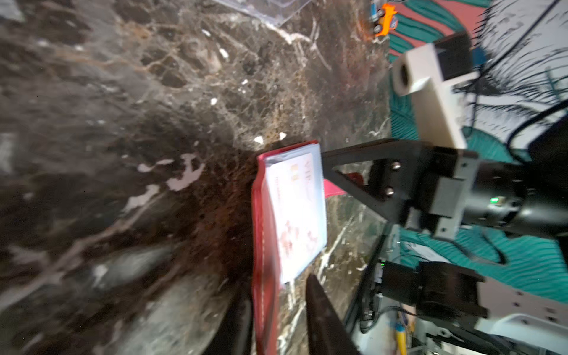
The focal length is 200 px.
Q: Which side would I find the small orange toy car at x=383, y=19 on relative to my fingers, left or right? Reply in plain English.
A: That's right.
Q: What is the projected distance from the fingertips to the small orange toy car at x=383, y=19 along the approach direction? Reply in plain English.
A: 37.5 centimetres.
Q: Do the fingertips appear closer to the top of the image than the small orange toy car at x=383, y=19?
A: No.
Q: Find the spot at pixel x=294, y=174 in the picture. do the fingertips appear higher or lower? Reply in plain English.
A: In the picture, the fingertips appear lower than the spot at pixel x=294, y=174.
